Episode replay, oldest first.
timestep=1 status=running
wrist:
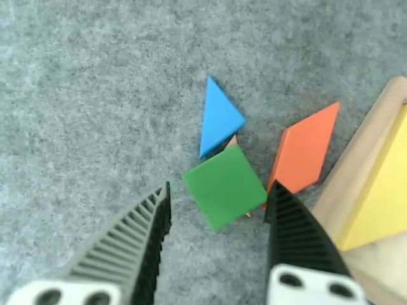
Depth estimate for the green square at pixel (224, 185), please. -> The range from the camera to the green square at pixel (224, 185) is 14.1 cm.
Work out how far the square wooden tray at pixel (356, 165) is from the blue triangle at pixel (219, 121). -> The straight-line distance between the square wooden tray at pixel (356, 165) and the blue triangle at pixel (219, 121) is 7.9 cm.
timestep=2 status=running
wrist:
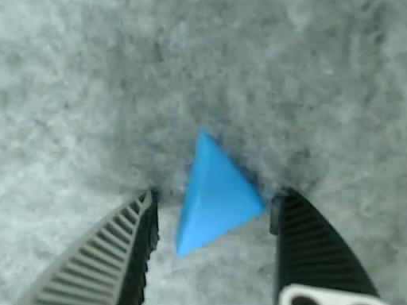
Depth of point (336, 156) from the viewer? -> From the viewpoint of this photo, point (336, 156) is 11.5 cm away.
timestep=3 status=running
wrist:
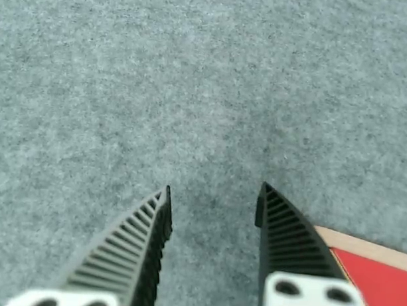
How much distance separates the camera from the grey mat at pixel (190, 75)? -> The camera sees the grey mat at pixel (190, 75) at a depth of 19.2 cm.
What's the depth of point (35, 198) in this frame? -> The z-distance from the camera to point (35, 198) is 15.6 cm.
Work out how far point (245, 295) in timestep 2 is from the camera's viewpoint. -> From where the picture was taken, point (245, 295) in timestep 2 is about 14.6 cm away.
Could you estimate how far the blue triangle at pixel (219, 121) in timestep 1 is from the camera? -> The image puts the blue triangle at pixel (219, 121) in timestep 1 at a depth of 14.8 cm.
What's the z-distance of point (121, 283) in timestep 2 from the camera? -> From the lens, point (121, 283) in timestep 2 is about 8.4 cm away.
